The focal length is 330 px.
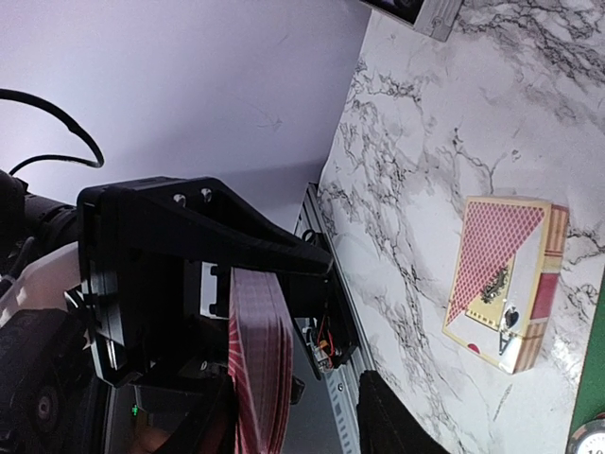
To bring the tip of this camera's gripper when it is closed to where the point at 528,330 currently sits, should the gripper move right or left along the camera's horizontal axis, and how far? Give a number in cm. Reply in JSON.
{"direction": "right", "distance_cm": 11.7}

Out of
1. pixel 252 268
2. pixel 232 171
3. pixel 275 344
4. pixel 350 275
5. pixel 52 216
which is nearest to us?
pixel 275 344

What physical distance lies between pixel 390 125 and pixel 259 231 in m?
0.239

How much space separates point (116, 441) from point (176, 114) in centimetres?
435.7

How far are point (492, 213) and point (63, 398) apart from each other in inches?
8.44

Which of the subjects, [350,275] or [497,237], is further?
[350,275]

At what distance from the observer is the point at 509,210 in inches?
5.90

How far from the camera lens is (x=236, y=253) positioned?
0.370 feet

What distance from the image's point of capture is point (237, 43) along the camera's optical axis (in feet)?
1.363

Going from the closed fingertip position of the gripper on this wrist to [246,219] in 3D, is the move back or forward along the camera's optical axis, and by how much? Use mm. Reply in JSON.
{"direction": "forward", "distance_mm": 51}

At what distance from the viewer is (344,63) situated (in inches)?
17.93

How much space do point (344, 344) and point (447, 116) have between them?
0.884 feet

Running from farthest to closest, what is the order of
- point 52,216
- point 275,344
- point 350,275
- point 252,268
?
point 350,275
point 52,216
point 252,268
point 275,344

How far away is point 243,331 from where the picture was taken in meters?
0.082

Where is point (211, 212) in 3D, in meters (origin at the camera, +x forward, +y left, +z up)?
(0.147, 0.038, 0.006)

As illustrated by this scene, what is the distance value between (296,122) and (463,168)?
34.5 cm

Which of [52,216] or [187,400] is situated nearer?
[187,400]

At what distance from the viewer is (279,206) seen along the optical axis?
620 mm

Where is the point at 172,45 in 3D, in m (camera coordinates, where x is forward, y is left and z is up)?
(0.396, 0.175, 0.256)

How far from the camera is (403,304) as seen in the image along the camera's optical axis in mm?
274

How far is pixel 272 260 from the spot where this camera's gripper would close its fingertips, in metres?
0.045

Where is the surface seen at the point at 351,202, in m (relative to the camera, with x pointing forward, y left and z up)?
(0.403, -0.071, 0.027)

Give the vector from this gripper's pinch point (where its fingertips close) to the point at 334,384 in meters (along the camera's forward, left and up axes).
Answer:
(0.295, -0.050, -0.156)

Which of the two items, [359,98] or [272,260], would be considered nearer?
[272,260]

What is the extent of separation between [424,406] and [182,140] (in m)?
0.489

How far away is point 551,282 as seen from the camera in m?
0.129

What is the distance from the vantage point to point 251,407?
8.4 cm
